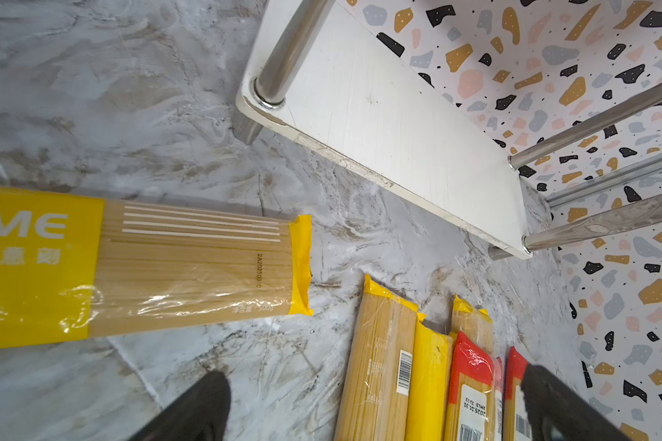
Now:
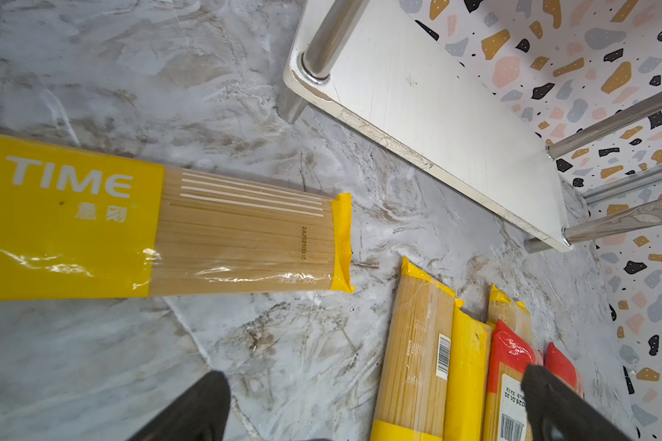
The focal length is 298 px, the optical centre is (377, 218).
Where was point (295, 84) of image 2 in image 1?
[248, 110]
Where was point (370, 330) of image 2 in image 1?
[332, 350]
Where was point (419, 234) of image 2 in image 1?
[383, 249]
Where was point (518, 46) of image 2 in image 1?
[480, 60]
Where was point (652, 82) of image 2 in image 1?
[604, 96]
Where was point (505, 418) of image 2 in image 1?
[463, 428]
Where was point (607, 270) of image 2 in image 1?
[569, 271]
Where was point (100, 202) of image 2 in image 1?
[30, 245]
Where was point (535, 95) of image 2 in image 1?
[498, 106]
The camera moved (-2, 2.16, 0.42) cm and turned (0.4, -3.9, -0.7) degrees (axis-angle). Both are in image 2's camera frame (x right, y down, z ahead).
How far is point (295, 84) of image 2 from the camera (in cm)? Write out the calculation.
In image 1: (248, 110)
Lens distortion: small, but non-square pixels can throw off triangulation
Estimated depth ≈ 25.2 cm
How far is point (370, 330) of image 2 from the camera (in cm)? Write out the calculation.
In image 1: (332, 350)
Lens distortion: small, but non-square pixels can throw off triangulation
Estimated depth ≈ 29.3 cm
